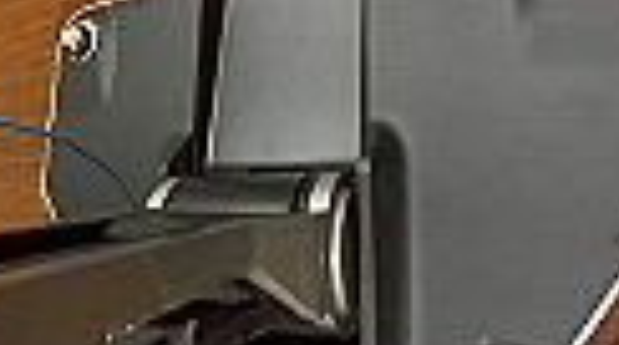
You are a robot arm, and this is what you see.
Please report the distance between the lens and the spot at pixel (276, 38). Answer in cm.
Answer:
51.4 centimeters
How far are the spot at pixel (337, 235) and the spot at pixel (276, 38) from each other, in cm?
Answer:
27.1 centimeters
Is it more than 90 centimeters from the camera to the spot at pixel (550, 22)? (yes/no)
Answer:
no
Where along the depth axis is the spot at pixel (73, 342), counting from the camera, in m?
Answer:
0.156 meters
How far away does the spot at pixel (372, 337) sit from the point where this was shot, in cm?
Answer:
38.7 centimeters
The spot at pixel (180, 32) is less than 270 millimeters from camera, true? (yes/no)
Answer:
no
